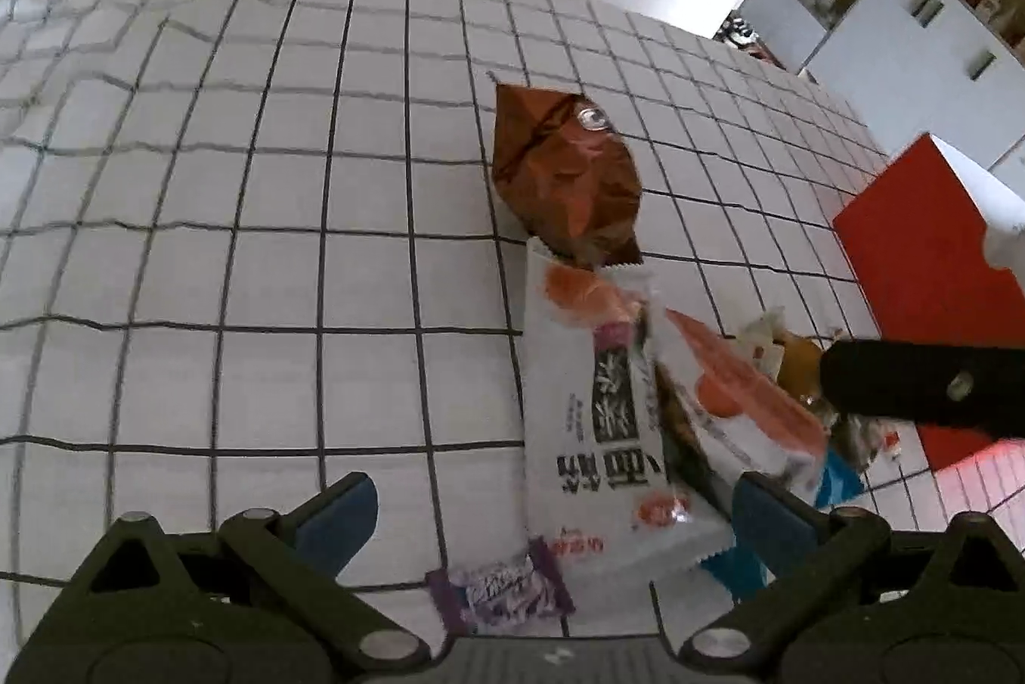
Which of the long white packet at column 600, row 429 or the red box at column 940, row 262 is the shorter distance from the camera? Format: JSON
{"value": "long white packet"}
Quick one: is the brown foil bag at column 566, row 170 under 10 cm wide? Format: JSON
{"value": true}
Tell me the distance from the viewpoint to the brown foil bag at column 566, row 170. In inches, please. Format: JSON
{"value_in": 8.3}
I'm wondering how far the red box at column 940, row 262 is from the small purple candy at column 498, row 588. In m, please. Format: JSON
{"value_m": 0.322}
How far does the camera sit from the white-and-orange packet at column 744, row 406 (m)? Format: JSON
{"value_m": 0.165}
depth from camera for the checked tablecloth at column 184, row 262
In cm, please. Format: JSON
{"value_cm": 18.3}
